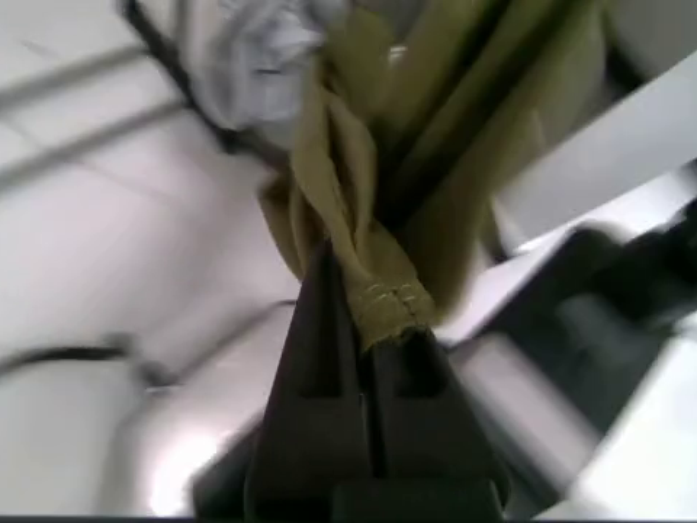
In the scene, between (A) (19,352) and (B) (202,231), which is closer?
(A) (19,352)

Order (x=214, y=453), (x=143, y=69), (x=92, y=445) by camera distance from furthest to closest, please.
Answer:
(x=143, y=69) > (x=92, y=445) > (x=214, y=453)

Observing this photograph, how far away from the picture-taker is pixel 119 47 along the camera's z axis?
0.893 m

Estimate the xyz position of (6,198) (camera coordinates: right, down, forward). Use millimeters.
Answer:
(-572, -106, 734)

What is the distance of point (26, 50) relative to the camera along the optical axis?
0.822m

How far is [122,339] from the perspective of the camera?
0.738 m

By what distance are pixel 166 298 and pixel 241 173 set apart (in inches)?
11.34

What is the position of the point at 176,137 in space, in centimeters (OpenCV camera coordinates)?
(-33.2, -24.0, 88.2)

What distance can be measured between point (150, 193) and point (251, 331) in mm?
399

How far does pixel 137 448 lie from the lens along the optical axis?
19.54 inches

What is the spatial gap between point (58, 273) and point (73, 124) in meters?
0.285

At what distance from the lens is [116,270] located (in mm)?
767

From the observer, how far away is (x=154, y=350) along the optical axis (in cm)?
75.2

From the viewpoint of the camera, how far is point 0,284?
694mm

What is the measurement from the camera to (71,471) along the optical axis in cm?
65.5

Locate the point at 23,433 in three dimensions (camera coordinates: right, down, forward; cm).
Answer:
(-47.8, 25.4, 64.6)

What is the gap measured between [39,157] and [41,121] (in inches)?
2.90

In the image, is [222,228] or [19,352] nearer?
[19,352]

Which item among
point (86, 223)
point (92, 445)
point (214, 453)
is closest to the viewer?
point (214, 453)

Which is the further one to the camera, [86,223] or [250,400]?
[86,223]

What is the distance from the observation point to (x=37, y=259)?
72.4 cm

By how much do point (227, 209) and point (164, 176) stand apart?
13.0 centimetres

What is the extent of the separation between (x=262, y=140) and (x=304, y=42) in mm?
355
